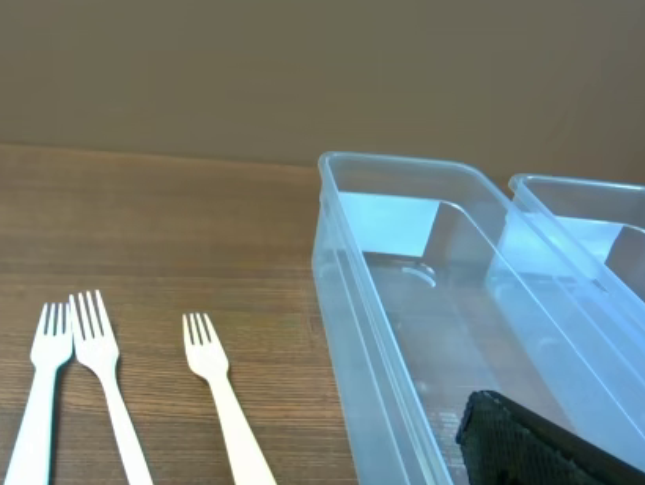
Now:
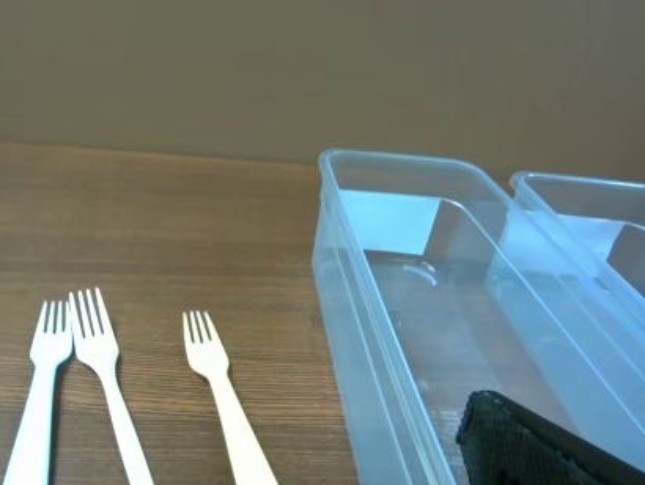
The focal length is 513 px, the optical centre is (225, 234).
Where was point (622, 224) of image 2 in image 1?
[620, 226]
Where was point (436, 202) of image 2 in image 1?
[435, 204]
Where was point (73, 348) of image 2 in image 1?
[73, 350]
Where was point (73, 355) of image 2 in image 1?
[73, 356]
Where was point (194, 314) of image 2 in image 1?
[193, 316]
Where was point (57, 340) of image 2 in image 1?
[57, 342]
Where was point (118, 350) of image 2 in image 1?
[118, 352]
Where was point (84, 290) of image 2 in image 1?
[84, 292]
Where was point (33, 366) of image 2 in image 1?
[34, 367]
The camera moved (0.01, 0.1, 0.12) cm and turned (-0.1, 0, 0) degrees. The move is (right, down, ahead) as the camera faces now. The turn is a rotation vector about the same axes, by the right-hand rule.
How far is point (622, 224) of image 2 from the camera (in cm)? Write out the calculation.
Same point in image 1: (620, 226)
Lens distortion: small
With the camera's turn undone = (620, 226) rotated by (0.1, 0, 0) degrees = (620, 225)
Parallax in x = 620 - 622 = -2 px, too small to triangulate
Estimated depth ≈ 41.0 cm
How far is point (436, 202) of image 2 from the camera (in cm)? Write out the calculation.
Same point in image 1: (435, 204)
Lens distortion: small
With the camera's turn undone = (435, 204) rotated by (0.1, 0, 0) degrees = (435, 203)
Parallax in x = 435 - 436 = -1 px, too small to triangulate
Estimated depth ≈ 42.7 cm
